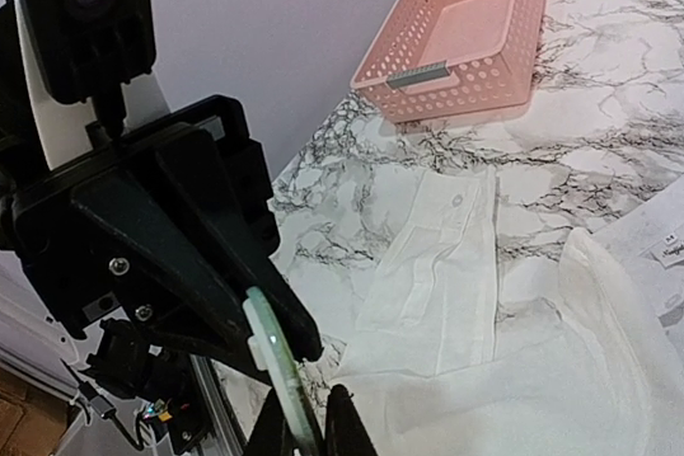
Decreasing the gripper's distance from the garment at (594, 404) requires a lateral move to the right.
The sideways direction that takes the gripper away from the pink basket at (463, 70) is left.
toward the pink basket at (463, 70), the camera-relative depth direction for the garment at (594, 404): farther
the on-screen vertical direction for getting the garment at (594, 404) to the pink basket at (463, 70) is up
